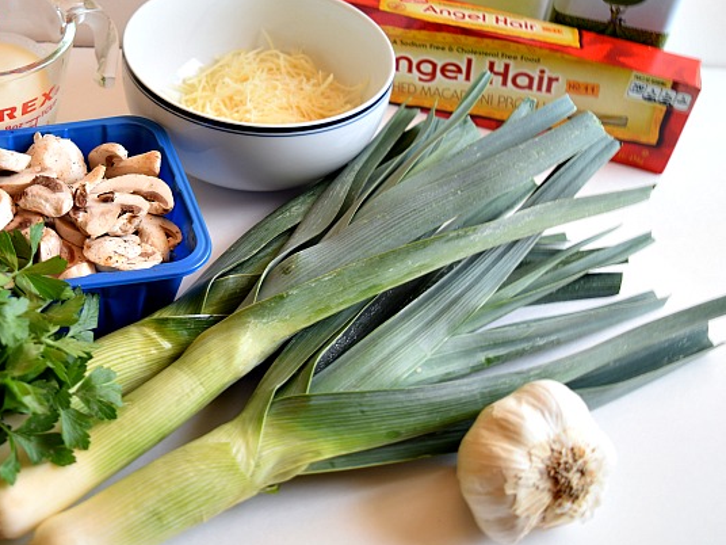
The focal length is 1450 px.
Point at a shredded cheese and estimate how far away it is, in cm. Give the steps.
Location: (267, 88)
Opposite edges: (180, 86), (360, 91)
Size in the image = √((360 − 180)² + (91 − 86)²) = 180 px
Actual size ≈ 10.4 cm
Distance from the camera = focal length × actual size ÷ size in the image = 1450 × 10.4 ÷ 180 = 83.8 cm
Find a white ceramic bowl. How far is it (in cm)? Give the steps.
Location: (244, 25)
Opposite edges: (122, 46), (388, 103)
Size in the image = √((388 − 122)² + (103 − 46)²) = 272 px
Actual size ≈ 15.7 cm
Distance from the camera = focal length × actual size ÷ size in the image = 1450 × 15.7 ÷ 272 = 83.7 cm
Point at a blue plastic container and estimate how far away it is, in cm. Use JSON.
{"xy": [88, 136], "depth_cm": 78.5}
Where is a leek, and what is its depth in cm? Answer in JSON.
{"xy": [355, 266], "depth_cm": 70.6}
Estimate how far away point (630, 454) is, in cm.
70.9
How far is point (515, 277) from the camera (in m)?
0.749
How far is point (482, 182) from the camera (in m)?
0.743
